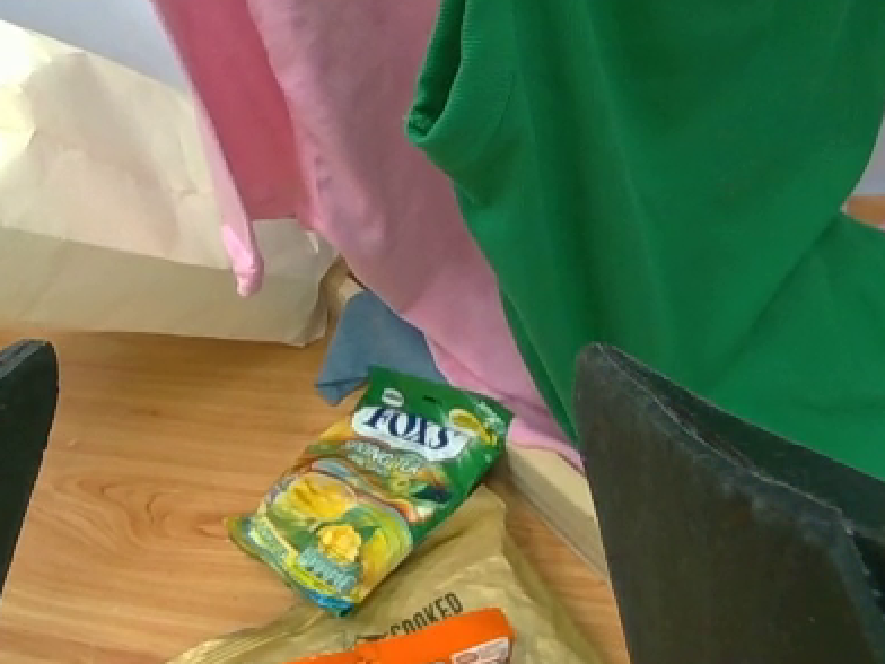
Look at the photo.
Nudging the bag at (10,181) so it sits nearer the image's vertical centre line means moving it which way, right or left? Answer: right
After spinning the image half a turn, is the bag at (10,181) on the left-hand side? Answer: no
